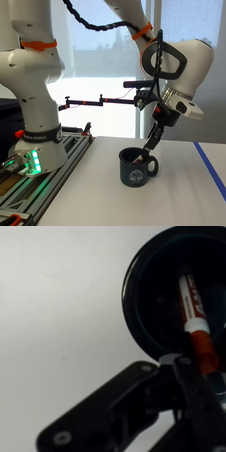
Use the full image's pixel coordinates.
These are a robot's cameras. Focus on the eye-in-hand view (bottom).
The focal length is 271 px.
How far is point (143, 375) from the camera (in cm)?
11.4
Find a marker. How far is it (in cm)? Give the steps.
Position in the image: (191, 304)
Endpoints: (184, 328), (207, 321)
Size in the image = √((207 − 184)² + (328 − 321)²) = 24 px
Actual size ≈ 1.6 cm
Depth = focal length × actual size ÷ size in the image = 271 × 1.6 ÷ 24 = 18.1 cm
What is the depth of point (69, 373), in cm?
27.3
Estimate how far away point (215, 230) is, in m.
0.18
